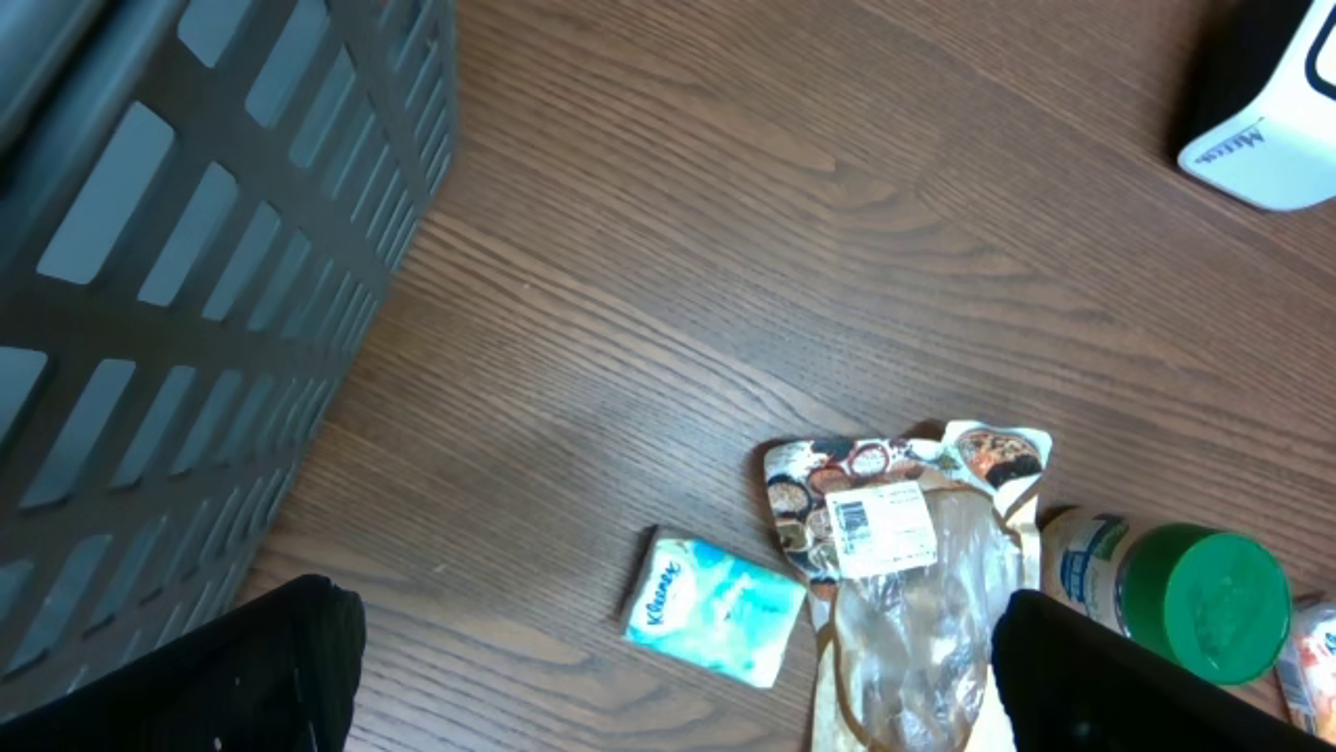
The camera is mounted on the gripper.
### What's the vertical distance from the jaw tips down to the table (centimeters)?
24.2 centimetres

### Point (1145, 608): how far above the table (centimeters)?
7.8 centimetres

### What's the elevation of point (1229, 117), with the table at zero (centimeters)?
4.1 centimetres

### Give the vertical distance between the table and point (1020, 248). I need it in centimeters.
0.0 centimetres

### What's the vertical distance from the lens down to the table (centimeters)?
33.8 centimetres

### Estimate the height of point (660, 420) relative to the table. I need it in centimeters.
0.0 centimetres

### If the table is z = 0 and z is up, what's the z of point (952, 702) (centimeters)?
3.5 centimetres

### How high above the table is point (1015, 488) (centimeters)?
1.6 centimetres

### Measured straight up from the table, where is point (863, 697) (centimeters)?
2.0 centimetres

